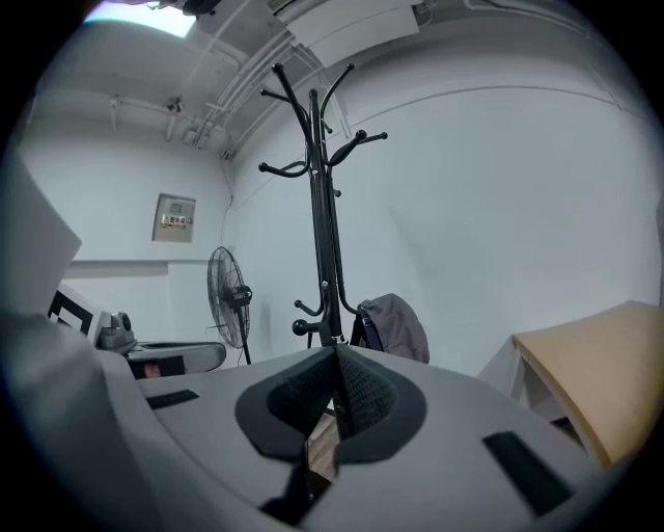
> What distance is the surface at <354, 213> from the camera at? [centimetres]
91.9 centimetres
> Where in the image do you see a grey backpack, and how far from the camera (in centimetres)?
<395, 327>, 29.9 centimetres
